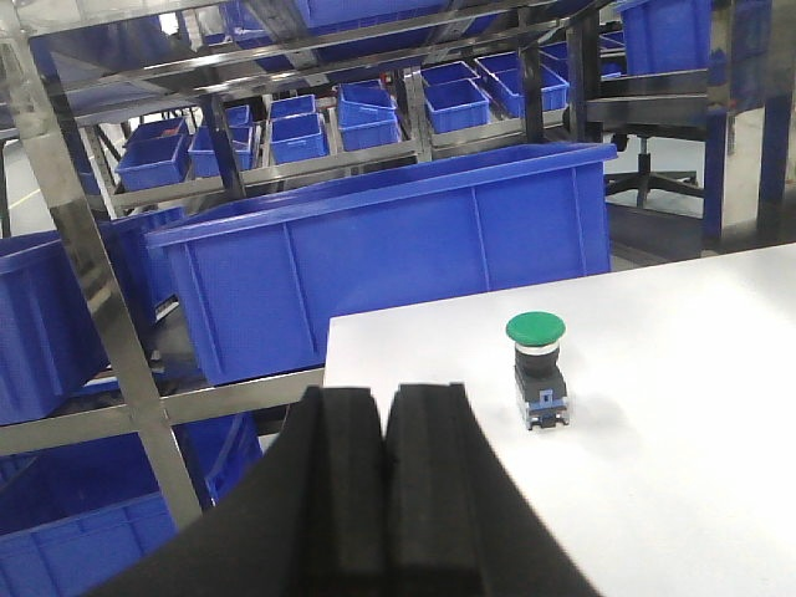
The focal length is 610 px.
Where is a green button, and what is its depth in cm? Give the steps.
Position in the image: (537, 328)
Edges: (506, 329), (565, 329)
Size in the image = 565 - 506 = 59 px
Physical size: about 3.7 cm
Distance = focal length * physical size / size in the image = 610 * 3.7 / 59 = 38.3 cm
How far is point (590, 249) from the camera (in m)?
0.623
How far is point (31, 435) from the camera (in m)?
0.656
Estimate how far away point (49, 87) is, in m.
0.552
